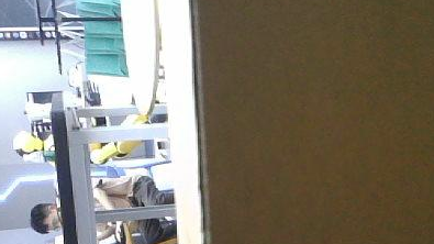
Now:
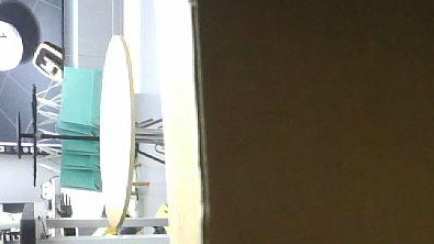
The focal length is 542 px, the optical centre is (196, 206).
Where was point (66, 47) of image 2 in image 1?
out of view
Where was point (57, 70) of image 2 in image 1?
out of view
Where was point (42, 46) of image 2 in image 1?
out of view
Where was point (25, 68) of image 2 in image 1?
out of view
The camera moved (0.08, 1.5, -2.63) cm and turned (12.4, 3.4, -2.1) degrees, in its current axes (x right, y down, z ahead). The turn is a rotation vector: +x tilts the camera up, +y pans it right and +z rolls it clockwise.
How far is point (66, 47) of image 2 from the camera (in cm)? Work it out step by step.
Same point in image 1: out of view, so can't triangulate
Depth by eye ≈ 534.5 cm
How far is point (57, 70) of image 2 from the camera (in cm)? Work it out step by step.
Same point in image 1: out of view, so can't triangulate
Depth by eye ≈ 532.4 cm
